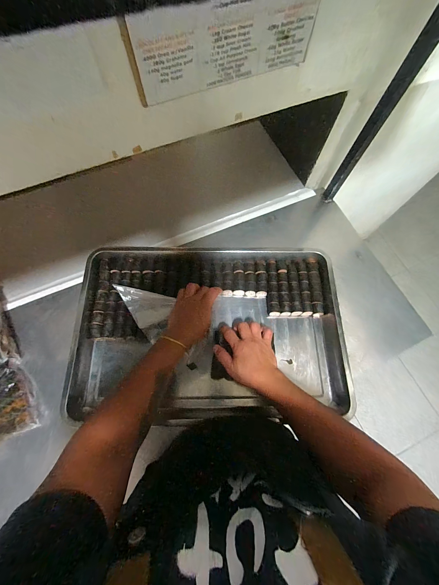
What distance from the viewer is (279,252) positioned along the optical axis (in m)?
0.64

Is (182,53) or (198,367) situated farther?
(198,367)

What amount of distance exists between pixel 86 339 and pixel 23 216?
37.3 centimetres

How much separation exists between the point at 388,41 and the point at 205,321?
625 mm

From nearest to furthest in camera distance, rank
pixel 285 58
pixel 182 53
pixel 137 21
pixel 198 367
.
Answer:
1. pixel 137 21
2. pixel 182 53
3. pixel 285 58
4. pixel 198 367

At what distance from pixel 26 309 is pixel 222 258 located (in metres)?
0.50

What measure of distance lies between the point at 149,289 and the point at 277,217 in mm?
413

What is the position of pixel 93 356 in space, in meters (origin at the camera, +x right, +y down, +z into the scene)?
(-0.282, 0.144, 0.550)

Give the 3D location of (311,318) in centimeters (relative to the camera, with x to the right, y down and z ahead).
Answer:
(22.7, 6.4, 60.7)

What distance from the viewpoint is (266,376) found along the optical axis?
1.572 ft

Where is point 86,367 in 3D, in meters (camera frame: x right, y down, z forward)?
(-0.292, 0.165, 0.536)

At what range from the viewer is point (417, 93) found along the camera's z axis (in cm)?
57.7

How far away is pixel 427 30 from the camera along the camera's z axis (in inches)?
15.11

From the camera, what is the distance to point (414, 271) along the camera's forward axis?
155.6 cm

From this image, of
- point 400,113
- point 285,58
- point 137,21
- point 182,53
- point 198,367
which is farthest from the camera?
point 400,113

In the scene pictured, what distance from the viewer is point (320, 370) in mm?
564

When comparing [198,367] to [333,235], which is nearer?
[198,367]

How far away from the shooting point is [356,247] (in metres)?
0.68

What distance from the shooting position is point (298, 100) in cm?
46.8

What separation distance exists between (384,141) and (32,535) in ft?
3.34

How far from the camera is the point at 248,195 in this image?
0.82 metres

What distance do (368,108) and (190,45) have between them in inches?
16.82
